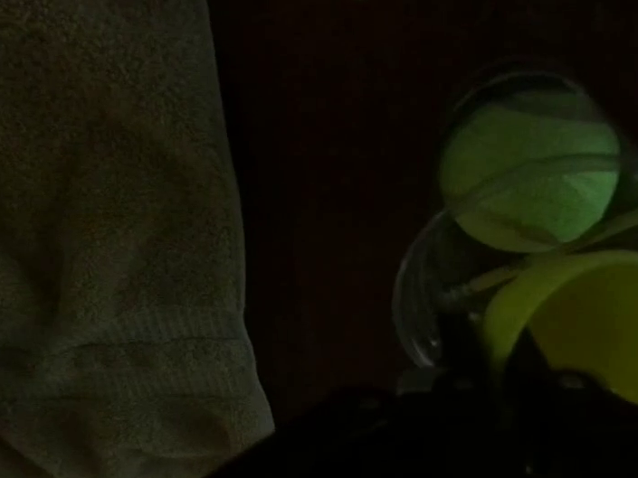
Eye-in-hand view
**Question:** Distance from camera: which is greater, the spot at <442, 131> or the spot at <36, 314>? Answer in a sentence.
**Answer:** The spot at <36, 314> is the more distant one.

**Question:** Which of the green ball at <532, 174> and the spot at <456, 110> is at the greater distance from the camera? Tell me briefly.
**Answer:** the spot at <456, 110>

**Question:** Tell me: the spot at <539, 205> or the spot at <99, 301>, which is nearer the camera? Answer in a sentence.
**Answer:** The spot at <539, 205> is closer.

**Question:** Can you tell how far the spot at <86, 246> is from the camera in inches? Answer in a sentence.
**Answer:** The camera is 11.9 in from the spot at <86, 246>.

